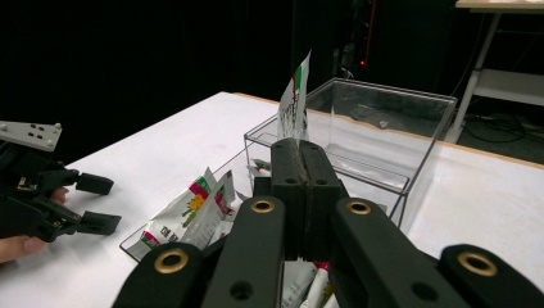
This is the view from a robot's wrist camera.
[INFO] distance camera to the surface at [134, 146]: 491 mm.
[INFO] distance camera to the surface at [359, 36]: 1881 mm.
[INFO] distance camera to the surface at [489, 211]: 314 mm.
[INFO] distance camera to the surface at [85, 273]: 281 mm.
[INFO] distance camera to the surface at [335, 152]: 433 mm.
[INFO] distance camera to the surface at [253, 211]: 70 mm.
